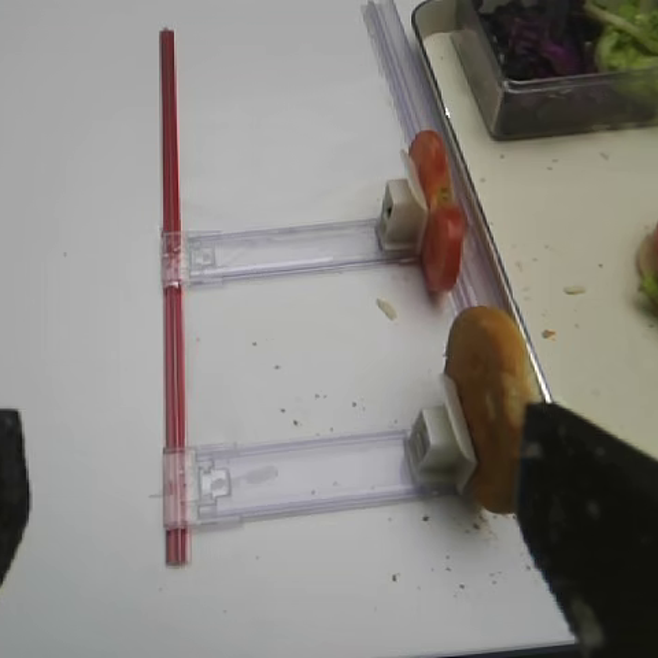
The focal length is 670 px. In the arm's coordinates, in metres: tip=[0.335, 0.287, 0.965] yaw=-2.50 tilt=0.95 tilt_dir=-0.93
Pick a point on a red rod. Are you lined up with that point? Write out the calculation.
Red rod: pixel (174, 357)
Going straight down, the gripper lands at: (268, 623)
Gap right in the picture ≈ -0.051 m
Gap up in the picture ≈ 0.133 m
Picture right, in the arm's axes = (cos(yaw), sin(yaw)) = (cos(-2.50), sin(-2.50)) = (-0.801, -0.598)
Picture up, in the arm's axes = (-sin(yaw), cos(yaw)) = (0.598, -0.801)
Move = gap right × picture right + gap up × picture up = -0.051 × (-0.801, -0.598) + 0.133 × (0.598, -0.801) = (0.120, -0.076) m
New position = tip + move = (0.335, 0.287) + (0.120, -0.076) = (0.455, 0.211) m
Distance to move = √(0.120² + (-0.076)²) = 0.142 m
Lined up (within 0.02 m)? 0.142 ≥ 0.02, so no
